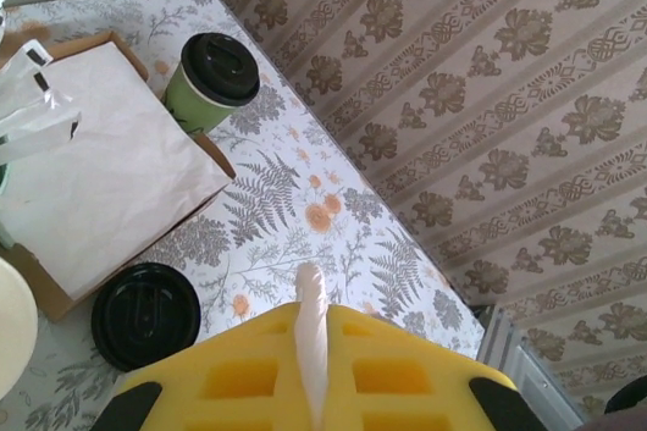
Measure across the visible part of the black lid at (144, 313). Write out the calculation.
True size: about 8.7 cm
Edge pixels: (93, 334), (196, 293)
Apparent size = sqrt((196 - 93)^2 + (334 - 293)^2) = 111 px
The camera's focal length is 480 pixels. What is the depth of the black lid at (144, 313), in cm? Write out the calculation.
Distance from the camera = focal length * true size / apparent size = 480 * 8.7 / 111 = 37.6 cm
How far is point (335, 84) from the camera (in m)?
0.779
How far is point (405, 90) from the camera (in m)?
0.718
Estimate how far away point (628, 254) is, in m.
0.642
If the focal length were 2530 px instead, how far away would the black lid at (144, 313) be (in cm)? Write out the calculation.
Distance from the camera = focal length * true size / apparent size = 2530 * 8.7 / 111 = 198.3 cm
